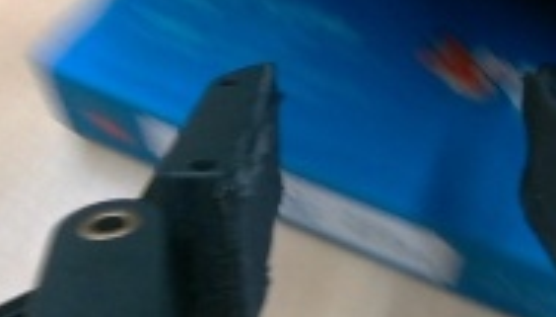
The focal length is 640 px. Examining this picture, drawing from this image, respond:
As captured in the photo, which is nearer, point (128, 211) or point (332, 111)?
point (128, 211)

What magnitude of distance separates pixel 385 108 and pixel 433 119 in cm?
1.2

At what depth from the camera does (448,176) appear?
0.147 meters

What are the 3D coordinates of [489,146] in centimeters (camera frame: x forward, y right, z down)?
(15.0, 5.1, -0.3)

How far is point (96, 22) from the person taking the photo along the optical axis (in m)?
0.184

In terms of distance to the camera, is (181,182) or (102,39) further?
(102,39)

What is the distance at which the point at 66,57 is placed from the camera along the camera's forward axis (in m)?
0.178

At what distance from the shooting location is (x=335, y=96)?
0.531 feet

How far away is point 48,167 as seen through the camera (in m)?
0.196

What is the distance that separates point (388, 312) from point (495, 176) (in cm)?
4.4

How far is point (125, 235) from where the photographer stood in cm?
7.5

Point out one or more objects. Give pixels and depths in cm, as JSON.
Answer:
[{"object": "blue book", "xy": [374, 134], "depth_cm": 15.5}]

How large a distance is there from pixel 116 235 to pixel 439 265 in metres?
0.098

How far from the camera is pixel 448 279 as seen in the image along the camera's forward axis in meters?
0.156

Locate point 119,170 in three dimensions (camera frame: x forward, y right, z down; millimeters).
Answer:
(192, -45, 3)

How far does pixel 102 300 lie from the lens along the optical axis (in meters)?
0.066

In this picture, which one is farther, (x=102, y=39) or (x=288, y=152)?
(x=102, y=39)

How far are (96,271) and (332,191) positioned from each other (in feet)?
0.288
